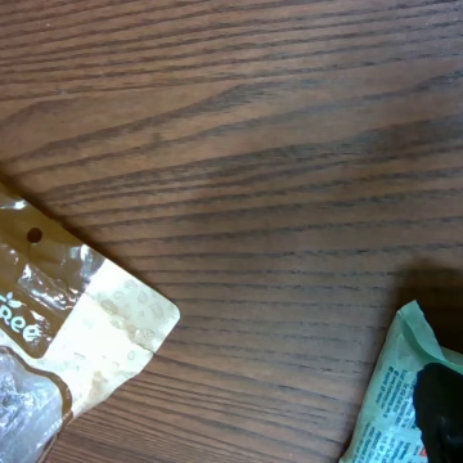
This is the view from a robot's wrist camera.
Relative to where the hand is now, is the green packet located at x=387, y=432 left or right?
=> Right
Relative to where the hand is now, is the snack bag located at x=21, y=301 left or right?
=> Left
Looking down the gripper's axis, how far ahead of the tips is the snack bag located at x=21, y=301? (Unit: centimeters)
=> Around 10.3 centimeters
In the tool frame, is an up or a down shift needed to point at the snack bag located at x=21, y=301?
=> Down
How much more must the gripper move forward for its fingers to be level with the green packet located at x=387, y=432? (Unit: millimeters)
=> Around 34 millimeters
